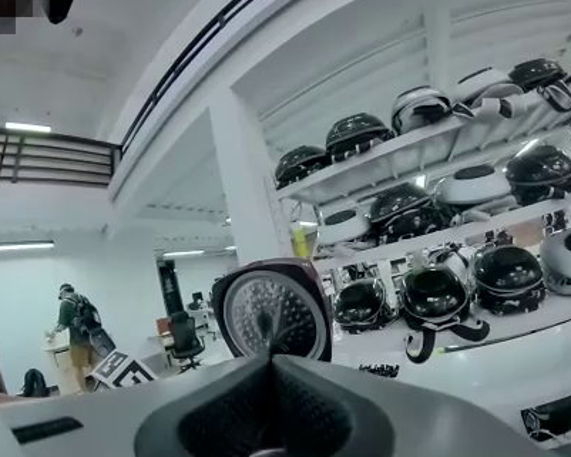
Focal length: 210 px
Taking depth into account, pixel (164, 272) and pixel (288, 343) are six thousand one hundred sixty-four millimetres apart.
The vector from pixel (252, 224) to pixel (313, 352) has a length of eight hundred forty-two millimetres.
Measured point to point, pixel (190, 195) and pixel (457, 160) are three thousand three hundred fifty-one millimetres apart.
